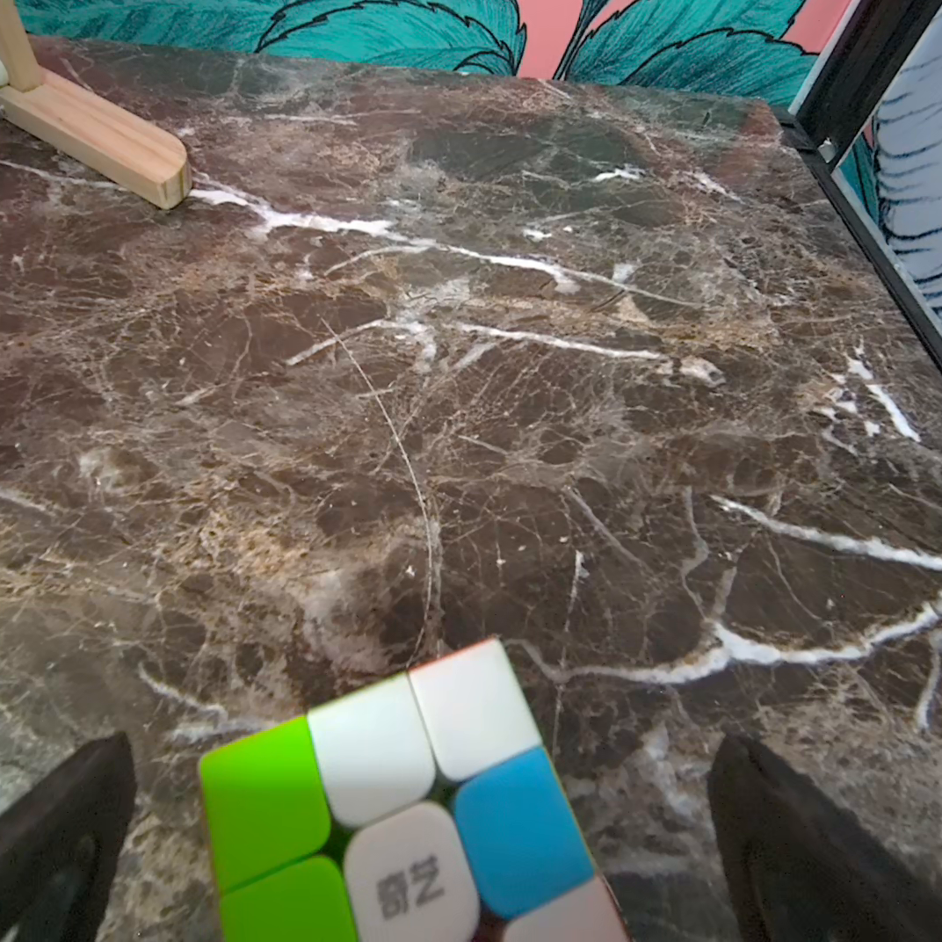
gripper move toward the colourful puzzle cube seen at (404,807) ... left by 0.002 meters, then down by 0.005 meters, then back by 0.003 meters
